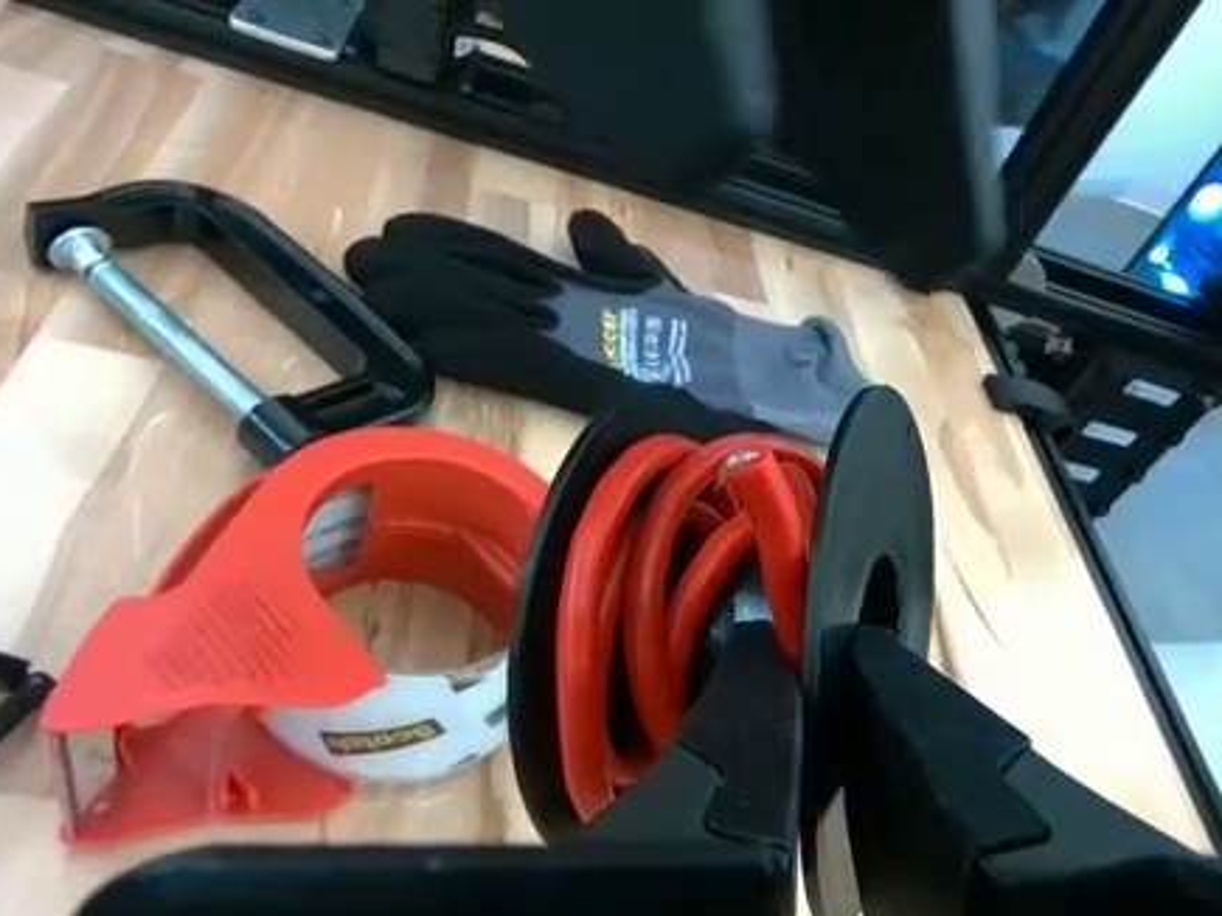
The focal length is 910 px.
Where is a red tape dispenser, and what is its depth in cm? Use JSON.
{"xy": [228, 706], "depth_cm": 19.2}
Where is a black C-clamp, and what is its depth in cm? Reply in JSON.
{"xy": [158, 212], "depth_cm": 34.8}
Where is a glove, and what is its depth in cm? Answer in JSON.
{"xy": [552, 332], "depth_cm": 38.2}
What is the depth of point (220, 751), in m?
0.228
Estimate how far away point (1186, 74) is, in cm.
264.7
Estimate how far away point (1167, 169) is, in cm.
282.3
